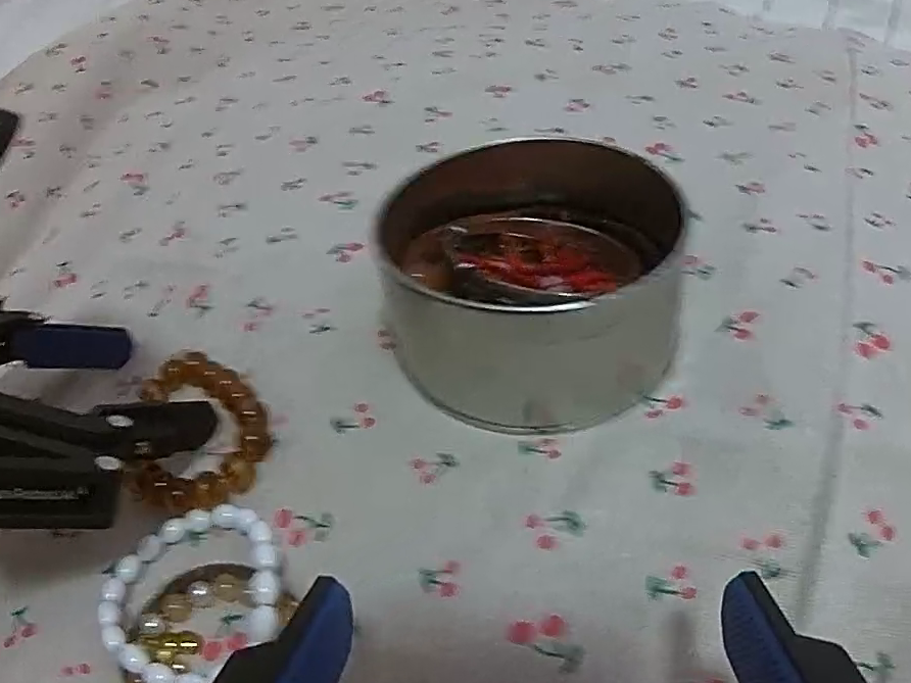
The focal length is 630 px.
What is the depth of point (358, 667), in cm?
14.8
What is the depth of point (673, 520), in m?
0.162
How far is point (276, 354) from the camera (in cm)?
21.1
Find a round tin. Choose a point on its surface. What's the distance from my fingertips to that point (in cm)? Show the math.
Where the fingertips would meet: pixel (541, 603), depth ≈ 12.9 cm
Round tin: pixel (536, 368), depth ≈ 16.7 cm
Ahead = object depth − fingertip depth = 16.7 − 12.9 = 3.8 cm
Right of the fingertips ≈ -0.1 cm
Down from the fingertips ≈ -5.3 cm
Total distance = √(ahead² + right² + down²) = √(3.8² + (-0.1)² + (-5.3)²) = 6.5 cm
